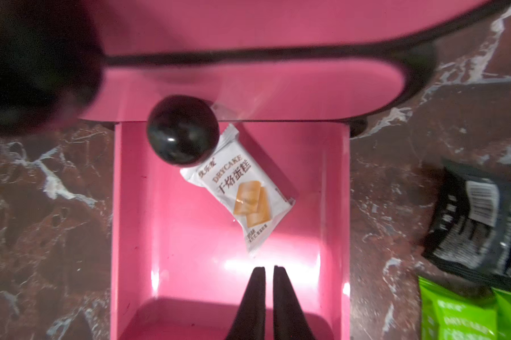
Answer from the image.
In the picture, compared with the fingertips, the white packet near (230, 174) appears higher.
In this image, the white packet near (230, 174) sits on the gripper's left.
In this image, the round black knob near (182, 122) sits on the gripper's left.
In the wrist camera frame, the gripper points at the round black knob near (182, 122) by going up.
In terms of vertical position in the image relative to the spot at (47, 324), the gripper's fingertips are further up.
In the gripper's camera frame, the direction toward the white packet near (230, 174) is up.
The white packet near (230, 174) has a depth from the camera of 143 mm.
